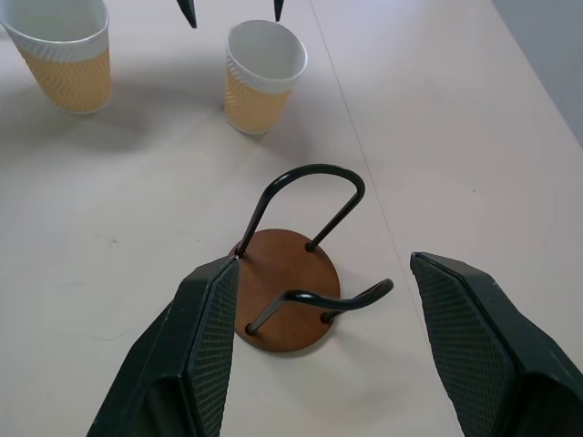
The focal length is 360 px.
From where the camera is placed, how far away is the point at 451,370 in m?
0.082

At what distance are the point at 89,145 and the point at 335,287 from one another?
0.248 m

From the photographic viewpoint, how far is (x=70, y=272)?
26.7 centimetres

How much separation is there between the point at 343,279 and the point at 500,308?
0.841 ft

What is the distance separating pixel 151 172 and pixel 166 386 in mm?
286

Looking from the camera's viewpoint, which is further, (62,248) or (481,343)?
(62,248)

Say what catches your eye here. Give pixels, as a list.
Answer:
- holder (287, 299)

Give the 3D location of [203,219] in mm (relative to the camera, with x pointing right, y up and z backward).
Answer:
(-73, -1, -314)

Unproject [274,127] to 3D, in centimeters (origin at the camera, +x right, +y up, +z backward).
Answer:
(-1.3, 9.5, -37.8)

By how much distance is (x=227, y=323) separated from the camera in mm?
86

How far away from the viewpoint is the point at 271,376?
0.274 metres

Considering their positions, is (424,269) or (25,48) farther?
(25,48)

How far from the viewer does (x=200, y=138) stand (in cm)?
34.8

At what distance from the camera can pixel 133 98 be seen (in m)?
0.345

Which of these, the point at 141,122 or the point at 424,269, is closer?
the point at 424,269

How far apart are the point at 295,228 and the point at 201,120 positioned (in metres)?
0.143

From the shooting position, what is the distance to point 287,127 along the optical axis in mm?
383

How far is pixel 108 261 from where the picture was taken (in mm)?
278
